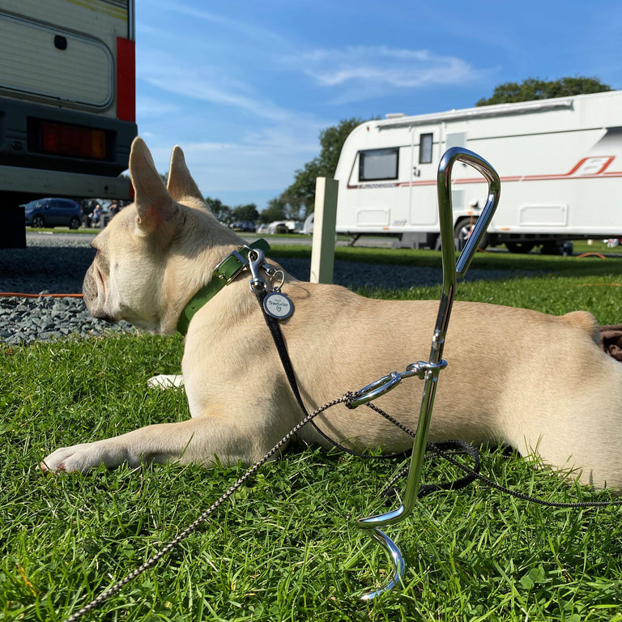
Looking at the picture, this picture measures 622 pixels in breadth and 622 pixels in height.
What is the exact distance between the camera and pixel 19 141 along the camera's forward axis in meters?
5.32

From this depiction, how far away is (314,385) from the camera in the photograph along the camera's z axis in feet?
7.76

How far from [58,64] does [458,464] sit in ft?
18.9

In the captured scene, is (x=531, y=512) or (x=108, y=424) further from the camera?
(x=108, y=424)

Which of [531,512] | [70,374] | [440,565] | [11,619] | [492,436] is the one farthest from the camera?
[70,374]

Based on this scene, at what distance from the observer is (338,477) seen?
2.22 meters

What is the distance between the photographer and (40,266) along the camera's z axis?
9133mm

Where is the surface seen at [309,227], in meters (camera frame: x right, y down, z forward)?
(-0.08, -5.21, 34.53)

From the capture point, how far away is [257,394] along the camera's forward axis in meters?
2.30

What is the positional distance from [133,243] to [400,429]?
60.0 inches

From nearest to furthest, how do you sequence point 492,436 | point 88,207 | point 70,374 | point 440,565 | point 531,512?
1. point 440,565
2. point 531,512
3. point 492,436
4. point 70,374
5. point 88,207

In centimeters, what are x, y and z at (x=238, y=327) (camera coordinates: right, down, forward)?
(-32, 7, 245)

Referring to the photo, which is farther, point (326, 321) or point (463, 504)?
point (326, 321)

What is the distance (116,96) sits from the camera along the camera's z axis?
6246 mm

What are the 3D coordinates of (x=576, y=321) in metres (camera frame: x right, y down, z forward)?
(1.19, 0.05, 2.49)

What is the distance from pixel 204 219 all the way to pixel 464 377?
4.83 feet

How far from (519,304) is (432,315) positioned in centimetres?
449

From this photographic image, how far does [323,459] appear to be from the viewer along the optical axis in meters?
2.38

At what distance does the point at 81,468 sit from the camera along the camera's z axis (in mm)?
2105

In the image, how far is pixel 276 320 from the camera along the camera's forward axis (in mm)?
2408

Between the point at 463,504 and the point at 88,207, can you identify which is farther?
the point at 88,207

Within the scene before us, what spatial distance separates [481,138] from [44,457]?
55.9 ft

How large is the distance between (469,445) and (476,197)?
16.6 m
